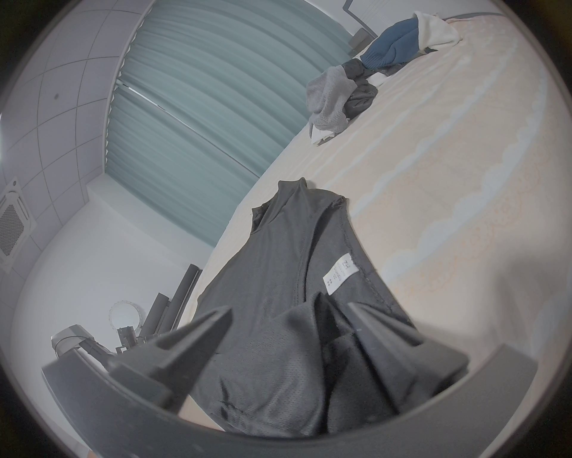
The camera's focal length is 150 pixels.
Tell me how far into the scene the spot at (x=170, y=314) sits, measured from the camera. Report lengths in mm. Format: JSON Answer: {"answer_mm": 1598}
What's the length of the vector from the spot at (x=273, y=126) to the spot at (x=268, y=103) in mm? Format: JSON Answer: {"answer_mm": 230}
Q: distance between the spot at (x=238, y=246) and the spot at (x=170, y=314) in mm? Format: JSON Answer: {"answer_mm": 2105}
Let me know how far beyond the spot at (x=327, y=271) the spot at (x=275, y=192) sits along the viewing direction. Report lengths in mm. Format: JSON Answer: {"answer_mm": 342}
